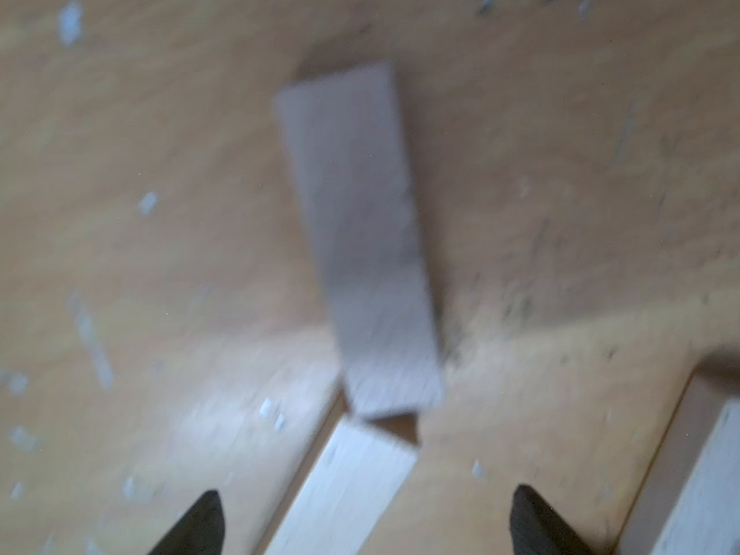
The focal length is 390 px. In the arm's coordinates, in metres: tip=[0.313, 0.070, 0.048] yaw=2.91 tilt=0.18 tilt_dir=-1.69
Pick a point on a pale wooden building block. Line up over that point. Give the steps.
Pale wooden building block: at (358, 463)
Where the gripper would land: (362, 434)
Offset right in the image: about -0.002 m
Offset up in the image: about -0.010 m
Image right, in the arm's axes = (cos(yaw), sin(yaw)) = (cos(2.91), sin(2.91)) = (-0.973, 0.230)
Image up, in the arm's axes = (-sin(yaw), cos(yaw)) = (-0.230, -0.973)
Move = offset right * image right + offset up * image up = -0.002 * (-0.973, 0.230) + (-0.010) * (-0.230, -0.973) = (0.004, 0.009) m
New position = tip + move = (0.313, 0.070) + (0.004, 0.009) = (0.317, 0.079) m
Length of the move = sqrt(0.004^2 + 0.009^2) = 0.010 m
Lined up before the move (within 0.02 m)? 0.010 < 0.02, so yes
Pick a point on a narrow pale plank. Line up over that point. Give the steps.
Narrow pale plank: at (354, 168)
Where the gripper would land: (362, 434)
Offset right in the image: about -0.002 m
Offset up in the image: about 0.074 m
Image right, in the arm's axes = (cos(yaw), sin(yaw)) = (cos(2.91), sin(2.91)) = (-0.973, 0.230)
Image up, in the arm's axes = (-sin(yaw), cos(yaw)) = (-0.230, -0.973)
Move = offset right * image right + offset up * image up = -0.002 * (-0.973, 0.230) + 0.074 * (-0.230, -0.973) = (-0.015, -0.072) m
New position = tip + move = (0.313, 0.070) + (-0.015, -0.072) = (0.298, -0.002) m
Length of the move = sqrt((-0.015)^2 + (-0.072)^2) = 0.074 m
Lined up before the move (within 0.02 m)? 0.074 >= 0.02, so no
